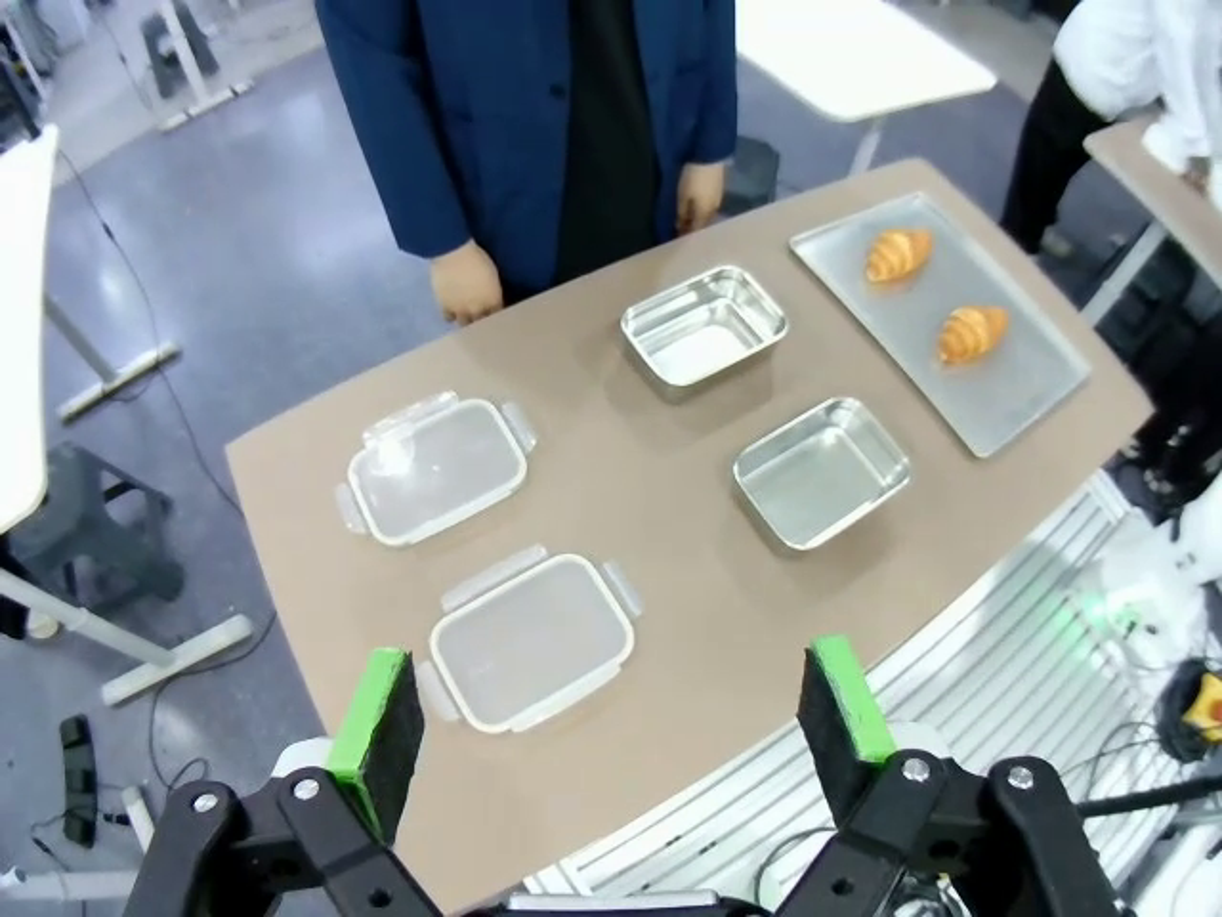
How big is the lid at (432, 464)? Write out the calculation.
Actual span ≈ 21.2 cm
Opposite edges: (357, 503), (524, 419)
Apparent span = √((524 − 357)² + (503 − 419)²) = 187 px
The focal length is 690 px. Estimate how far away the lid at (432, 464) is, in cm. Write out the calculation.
Distance = focal length × actual span ÷ apparent span = 690 × 21.2 ÷ 187 = 78.2 cm
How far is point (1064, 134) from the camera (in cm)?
165.3
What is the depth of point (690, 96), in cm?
79.8
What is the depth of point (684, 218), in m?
1.04
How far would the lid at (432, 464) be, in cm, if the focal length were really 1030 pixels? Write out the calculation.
Distance = focal length × actual span ÷ apparent span = 1030 × 21.2 ÷ 187 = 116.8 cm
